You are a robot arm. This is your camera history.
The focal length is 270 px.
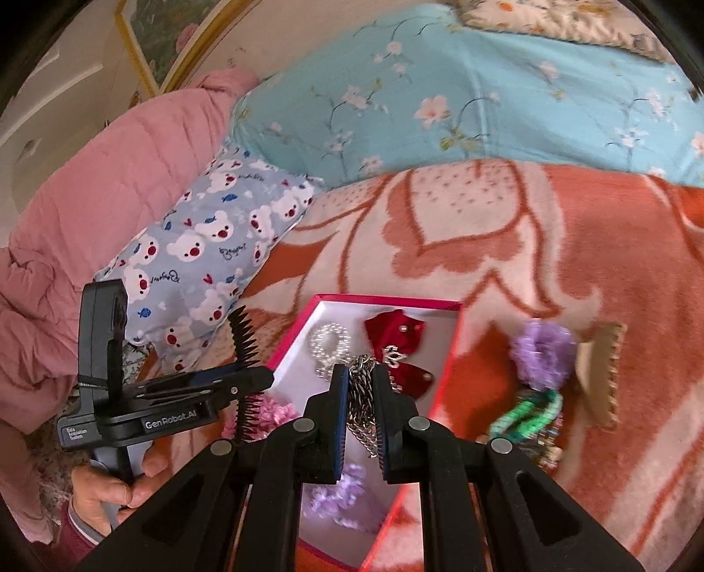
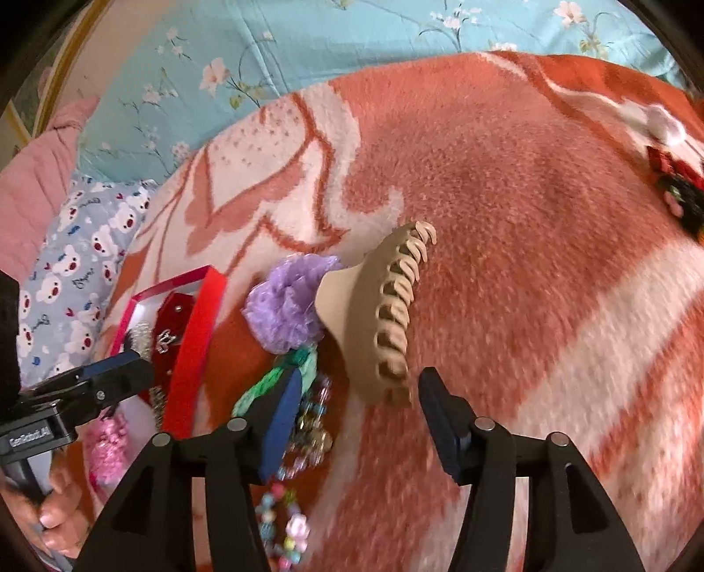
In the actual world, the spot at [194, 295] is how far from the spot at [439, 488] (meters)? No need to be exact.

0.27 m

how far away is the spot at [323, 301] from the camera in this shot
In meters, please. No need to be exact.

0.16 m

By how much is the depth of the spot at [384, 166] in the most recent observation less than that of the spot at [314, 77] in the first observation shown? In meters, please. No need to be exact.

0.16 m

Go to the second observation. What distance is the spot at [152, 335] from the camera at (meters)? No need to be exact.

0.23 m

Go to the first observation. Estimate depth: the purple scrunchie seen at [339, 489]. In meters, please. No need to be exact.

0.19 m

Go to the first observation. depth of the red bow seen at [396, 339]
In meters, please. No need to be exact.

0.30 m

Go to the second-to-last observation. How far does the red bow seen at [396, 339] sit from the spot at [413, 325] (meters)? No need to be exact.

0.03 m

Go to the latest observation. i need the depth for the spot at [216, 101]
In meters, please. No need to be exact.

0.31 m

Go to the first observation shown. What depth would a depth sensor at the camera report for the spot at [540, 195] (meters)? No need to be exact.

0.32 m

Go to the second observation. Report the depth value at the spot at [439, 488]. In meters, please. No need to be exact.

0.10 m

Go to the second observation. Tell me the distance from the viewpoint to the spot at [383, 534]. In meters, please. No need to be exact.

0.09 m

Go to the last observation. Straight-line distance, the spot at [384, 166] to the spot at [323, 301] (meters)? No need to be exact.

0.16 m

